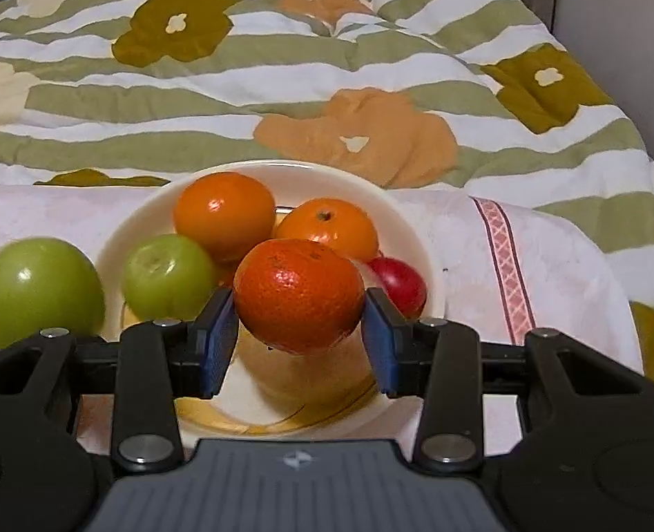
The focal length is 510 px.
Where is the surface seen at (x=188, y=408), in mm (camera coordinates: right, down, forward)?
(-69, 74, 249)

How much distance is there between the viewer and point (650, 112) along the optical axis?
0.899 metres

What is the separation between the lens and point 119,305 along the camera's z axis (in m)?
0.285

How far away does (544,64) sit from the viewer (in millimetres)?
797

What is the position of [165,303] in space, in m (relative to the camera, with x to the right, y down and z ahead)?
(-0.081, 0.021, 0.253)

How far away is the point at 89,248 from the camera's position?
1.078 ft

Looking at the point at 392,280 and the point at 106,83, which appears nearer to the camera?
the point at 392,280

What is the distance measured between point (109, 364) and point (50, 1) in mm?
1310

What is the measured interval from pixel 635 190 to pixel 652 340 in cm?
19.6

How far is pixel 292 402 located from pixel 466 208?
0.190 metres

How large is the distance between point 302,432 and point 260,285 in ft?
0.389

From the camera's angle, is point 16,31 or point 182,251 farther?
point 16,31

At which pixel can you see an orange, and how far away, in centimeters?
(299, 295), 13.2 centimeters

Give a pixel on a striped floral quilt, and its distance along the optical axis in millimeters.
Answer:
(220, 85), 779 millimeters

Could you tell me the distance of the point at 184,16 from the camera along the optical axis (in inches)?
34.47

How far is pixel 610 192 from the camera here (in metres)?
0.568

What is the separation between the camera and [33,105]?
747mm

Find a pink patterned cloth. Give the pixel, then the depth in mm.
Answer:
(12,221), 345 mm

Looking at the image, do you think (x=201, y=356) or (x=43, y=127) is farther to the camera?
(x=43, y=127)

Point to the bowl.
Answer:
(122, 249)

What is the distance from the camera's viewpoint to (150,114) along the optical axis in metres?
0.743
